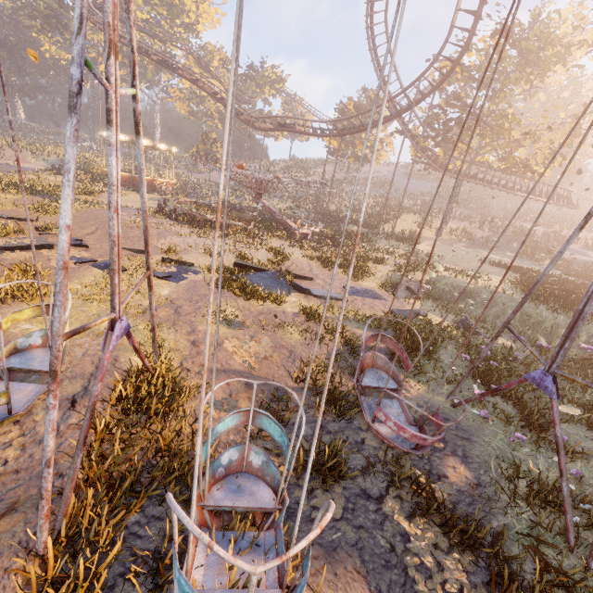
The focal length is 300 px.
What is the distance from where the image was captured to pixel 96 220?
15.1 meters

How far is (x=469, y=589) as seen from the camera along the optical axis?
335 centimetres

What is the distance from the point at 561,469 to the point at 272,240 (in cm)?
1625

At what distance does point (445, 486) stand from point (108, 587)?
443 centimetres

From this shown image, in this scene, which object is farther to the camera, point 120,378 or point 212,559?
point 120,378

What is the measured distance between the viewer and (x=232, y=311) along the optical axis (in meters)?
8.36

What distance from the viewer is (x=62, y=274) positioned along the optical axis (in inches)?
93.5

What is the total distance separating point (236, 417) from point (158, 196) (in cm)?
3110

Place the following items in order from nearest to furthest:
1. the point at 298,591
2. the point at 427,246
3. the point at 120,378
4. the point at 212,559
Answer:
1. the point at 298,591
2. the point at 212,559
3. the point at 120,378
4. the point at 427,246

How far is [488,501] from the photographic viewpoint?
439 centimetres

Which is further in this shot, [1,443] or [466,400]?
[466,400]

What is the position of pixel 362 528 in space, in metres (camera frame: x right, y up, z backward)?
(0.85, -2.97, -3.80)

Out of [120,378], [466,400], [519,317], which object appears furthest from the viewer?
[519,317]

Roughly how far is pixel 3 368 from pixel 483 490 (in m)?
6.69

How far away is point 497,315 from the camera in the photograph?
1191 cm

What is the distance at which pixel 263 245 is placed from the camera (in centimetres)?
1598

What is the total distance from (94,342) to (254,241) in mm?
11026

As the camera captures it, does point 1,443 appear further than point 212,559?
Yes

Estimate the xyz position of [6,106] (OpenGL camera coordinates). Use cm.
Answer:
(-290, 191, -297)

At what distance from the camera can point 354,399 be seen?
237 inches

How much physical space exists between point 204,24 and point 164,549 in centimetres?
8771

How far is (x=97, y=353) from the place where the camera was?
5.66 meters

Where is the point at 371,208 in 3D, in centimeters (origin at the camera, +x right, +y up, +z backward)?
(1065, 1264, -4234)
